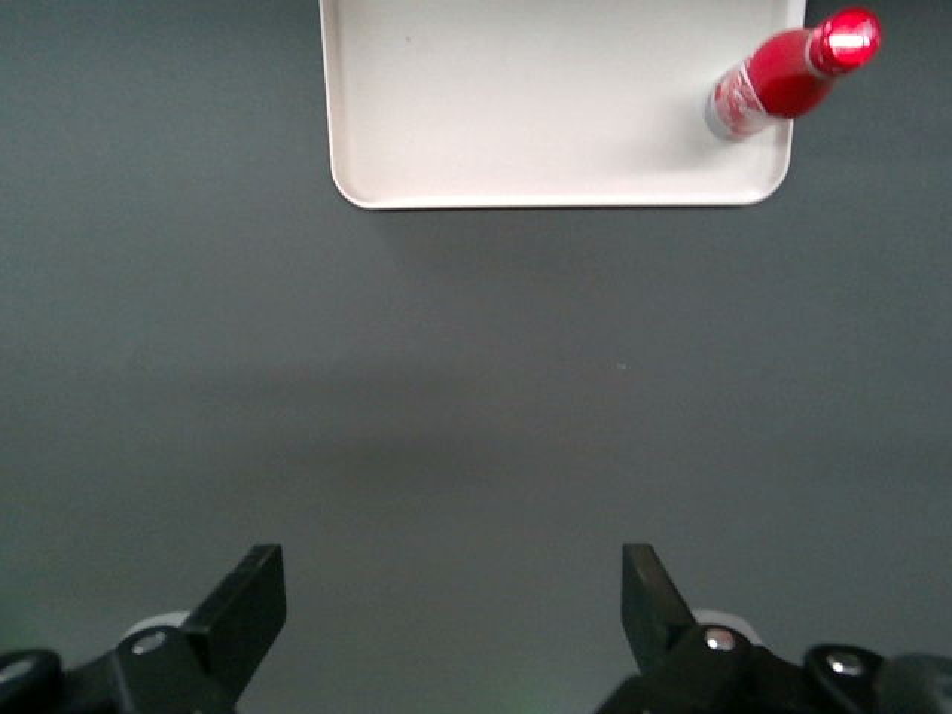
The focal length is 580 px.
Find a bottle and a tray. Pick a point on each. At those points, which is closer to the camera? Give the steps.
Bottle: at (783, 82), depth ≈ 33.7 cm
Tray: at (519, 104), depth ≈ 47.4 cm
Compare the depths: 33.7 < 47.4
Closer to the camera: bottle
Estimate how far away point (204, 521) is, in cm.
59.4
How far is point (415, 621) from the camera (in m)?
0.602
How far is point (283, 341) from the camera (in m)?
0.540
